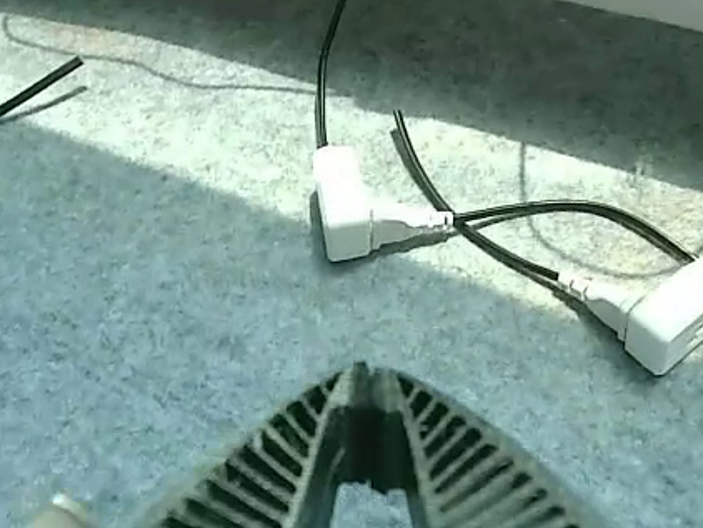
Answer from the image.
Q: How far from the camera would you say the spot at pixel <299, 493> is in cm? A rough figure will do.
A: 10
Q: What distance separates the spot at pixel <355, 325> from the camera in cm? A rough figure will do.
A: 34
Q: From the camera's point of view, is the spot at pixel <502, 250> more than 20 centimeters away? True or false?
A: True
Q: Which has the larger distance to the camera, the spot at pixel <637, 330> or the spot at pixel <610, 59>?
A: spot at pixel <610, 59>
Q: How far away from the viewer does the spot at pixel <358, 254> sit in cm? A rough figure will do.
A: 35
